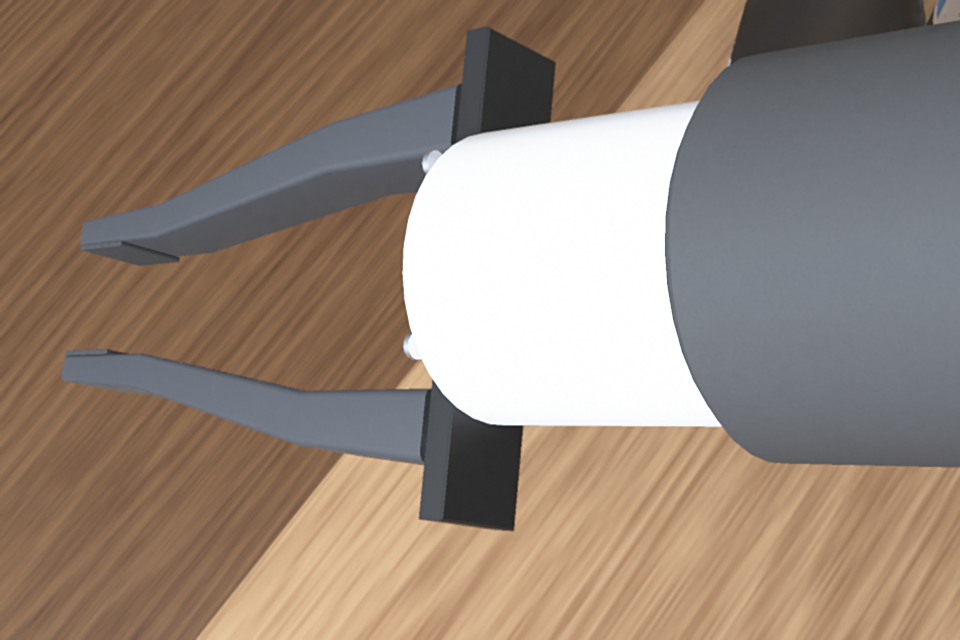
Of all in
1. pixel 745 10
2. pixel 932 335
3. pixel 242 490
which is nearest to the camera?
pixel 932 335

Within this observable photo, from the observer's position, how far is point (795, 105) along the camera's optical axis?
23.0 cm

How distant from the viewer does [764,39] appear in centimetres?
48.6

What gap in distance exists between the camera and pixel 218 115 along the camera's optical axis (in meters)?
1.372

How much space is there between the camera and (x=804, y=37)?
47.2cm

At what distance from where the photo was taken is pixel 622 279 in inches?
9.83

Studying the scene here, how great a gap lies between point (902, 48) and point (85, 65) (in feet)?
4.094

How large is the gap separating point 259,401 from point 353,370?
95.9 centimetres

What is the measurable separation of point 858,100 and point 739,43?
0.286 meters

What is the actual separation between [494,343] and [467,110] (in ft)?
0.177

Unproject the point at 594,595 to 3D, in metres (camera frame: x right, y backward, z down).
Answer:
(0.042, -0.569, 0.100)

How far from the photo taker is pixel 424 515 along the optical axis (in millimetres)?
288

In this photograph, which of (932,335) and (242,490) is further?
(242,490)

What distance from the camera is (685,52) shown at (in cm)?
65.7

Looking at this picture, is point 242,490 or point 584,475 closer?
point 584,475

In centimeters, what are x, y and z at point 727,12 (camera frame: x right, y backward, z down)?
(10.5, -66.4, -13.1)

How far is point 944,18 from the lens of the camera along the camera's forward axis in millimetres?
601

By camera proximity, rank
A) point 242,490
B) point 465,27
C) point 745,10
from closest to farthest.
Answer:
point 745,10
point 242,490
point 465,27

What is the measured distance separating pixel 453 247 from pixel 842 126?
3.03 inches

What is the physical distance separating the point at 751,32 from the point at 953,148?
0.292 meters

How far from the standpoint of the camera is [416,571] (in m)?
0.572

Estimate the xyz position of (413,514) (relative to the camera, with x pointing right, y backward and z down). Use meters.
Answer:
(-0.025, -0.581, 0.072)

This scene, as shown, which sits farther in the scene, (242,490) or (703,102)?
(242,490)
